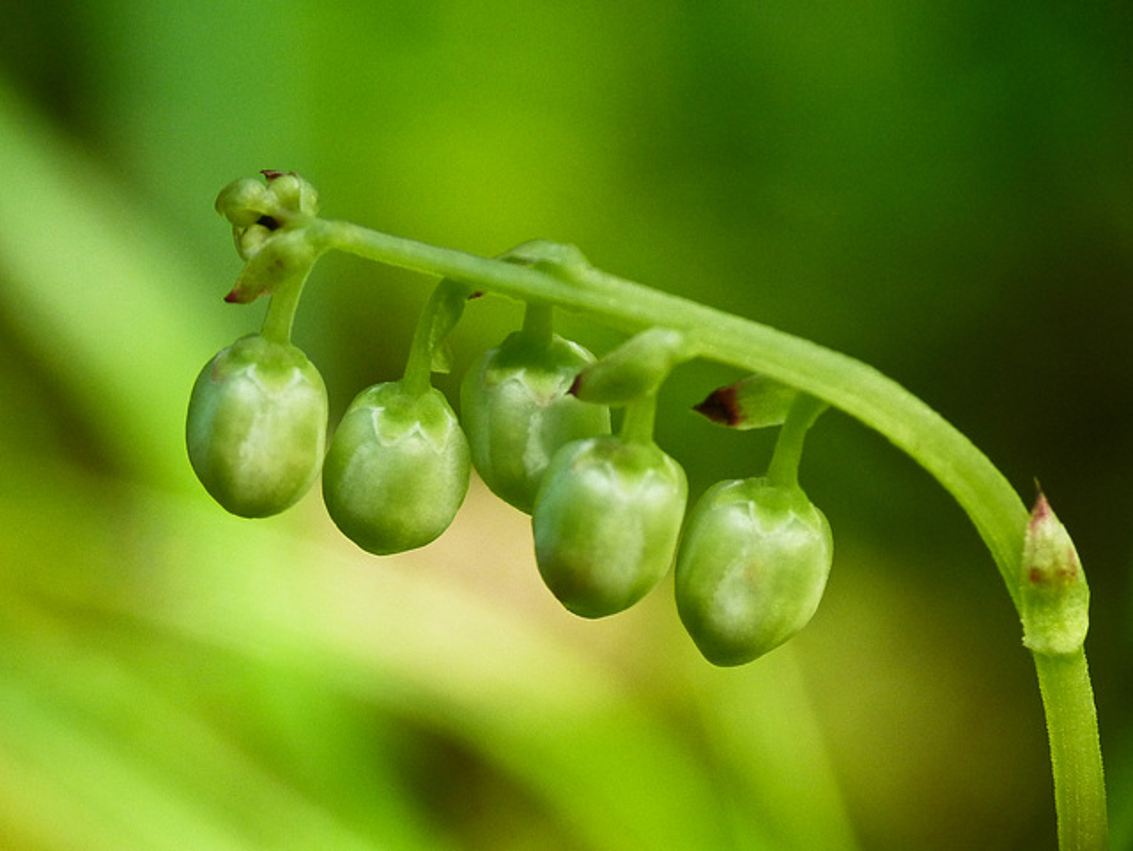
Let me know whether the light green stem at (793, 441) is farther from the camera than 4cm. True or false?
True.
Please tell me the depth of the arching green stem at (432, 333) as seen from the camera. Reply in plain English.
Approximately 6.8cm.
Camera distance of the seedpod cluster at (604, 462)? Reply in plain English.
It's 6.3cm away.
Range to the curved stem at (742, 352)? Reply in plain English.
6.2cm, roughly.
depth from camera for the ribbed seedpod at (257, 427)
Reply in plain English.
About 6.6cm.
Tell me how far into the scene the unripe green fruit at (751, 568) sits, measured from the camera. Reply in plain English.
6.6cm from the camera.
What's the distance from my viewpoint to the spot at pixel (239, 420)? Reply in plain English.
6.6cm or so.
